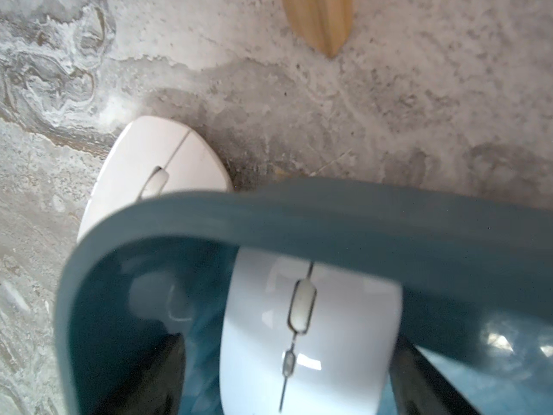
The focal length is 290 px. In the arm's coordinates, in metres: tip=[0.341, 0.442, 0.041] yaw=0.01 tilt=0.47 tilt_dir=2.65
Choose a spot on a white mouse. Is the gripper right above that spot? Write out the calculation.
White mouse: at (313, 318)
Spot straight below the gripper: (289, 349)
Offset right in the picture ≈ 0.012 m
Offset up in the picture ≈ 0.023 m
Picture right, in the arm's axes = (cos(yaw), sin(yaw)) = (cos(0.01), sin(0.01)) = (1.000, 0.010)
Picture up, in the arm's axes = (-sin(yaw), cos(yaw)) = (-0.010, 1.000)
Move = offset right · picture right + offset up · picture up = 0.012 · (1.000, 0.010) + 0.023 · (-0.010, 1.000) = (0.012, 0.023) m
Goal = tip + move = (0.341, 0.442) + (0.012, 0.023) = (0.353, 0.465) m
Distance to move = √(0.012² + 0.023²) = 0.026 m
Lined up (within 0.02 m)? 0.026 ≥ 0.02, so no
